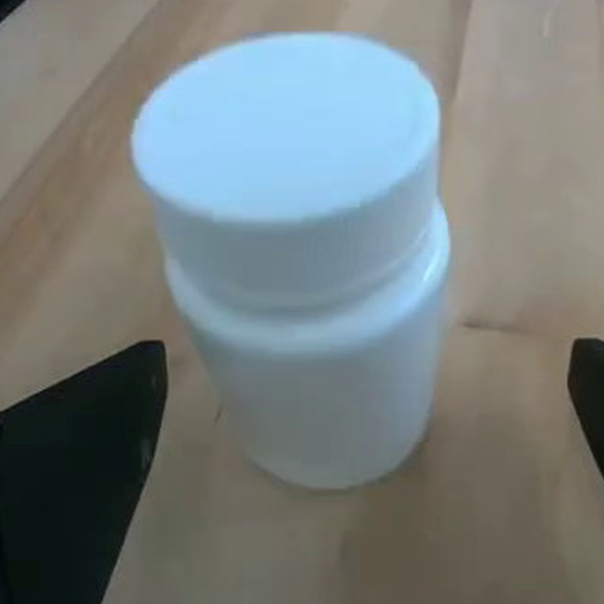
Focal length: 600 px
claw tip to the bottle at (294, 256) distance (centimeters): 5
